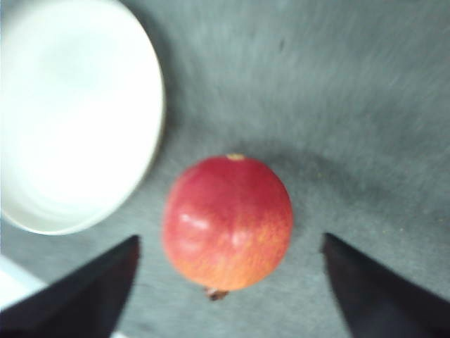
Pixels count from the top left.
[request] Assuming grippers parked at each side edge of the image and the closer one picks things up, will the right gripper pick up the white plate @ column 83, row 94?
[reply] no
[request] Would the white plate @ column 83, row 94 be on the left or right hand side of a person looking over the camera's shoulder?
[reply] left
